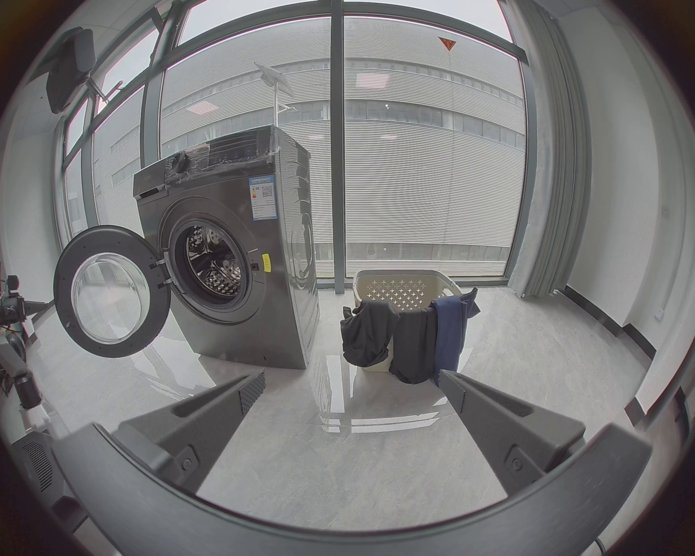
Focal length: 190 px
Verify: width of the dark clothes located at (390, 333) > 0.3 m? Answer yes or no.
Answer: no
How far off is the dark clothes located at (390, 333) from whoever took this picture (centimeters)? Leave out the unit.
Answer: 55.3
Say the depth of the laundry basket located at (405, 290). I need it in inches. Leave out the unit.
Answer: 31.5
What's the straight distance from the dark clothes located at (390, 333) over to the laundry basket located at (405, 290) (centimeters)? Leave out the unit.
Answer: 29.8
